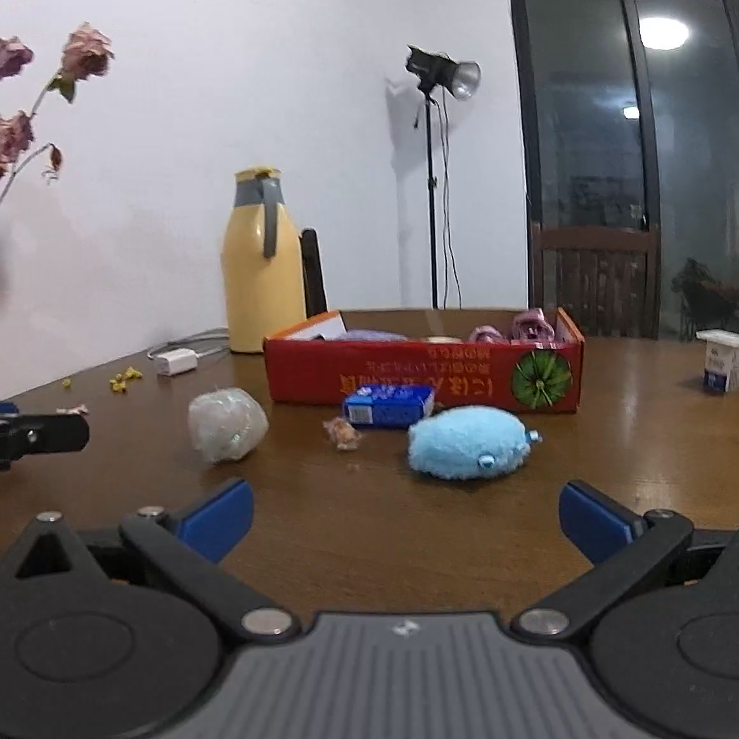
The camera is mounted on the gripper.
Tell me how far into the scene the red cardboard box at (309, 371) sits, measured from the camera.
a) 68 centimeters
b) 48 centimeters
b) 48 centimeters
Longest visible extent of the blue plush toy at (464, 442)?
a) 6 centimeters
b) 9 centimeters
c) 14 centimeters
b) 9 centimeters
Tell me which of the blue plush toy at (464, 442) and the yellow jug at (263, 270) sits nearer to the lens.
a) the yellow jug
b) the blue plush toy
b) the blue plush toy
